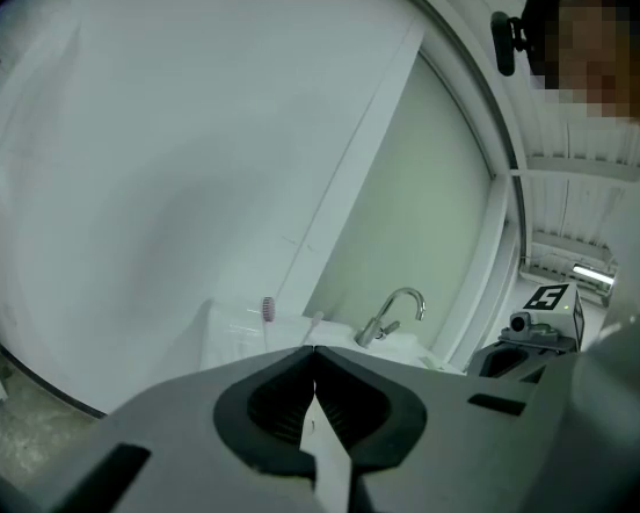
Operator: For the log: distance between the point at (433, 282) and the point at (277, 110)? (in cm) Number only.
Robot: 126.4
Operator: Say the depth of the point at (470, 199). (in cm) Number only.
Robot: 116.7
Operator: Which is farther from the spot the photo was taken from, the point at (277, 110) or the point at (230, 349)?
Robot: point at (277, 110)
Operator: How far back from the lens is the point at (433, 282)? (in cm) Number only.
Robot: 108.6
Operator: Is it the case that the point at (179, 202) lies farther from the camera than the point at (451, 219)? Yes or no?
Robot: no
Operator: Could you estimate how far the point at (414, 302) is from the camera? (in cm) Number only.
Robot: 102.0
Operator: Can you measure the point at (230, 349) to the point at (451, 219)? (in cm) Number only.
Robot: 140.2
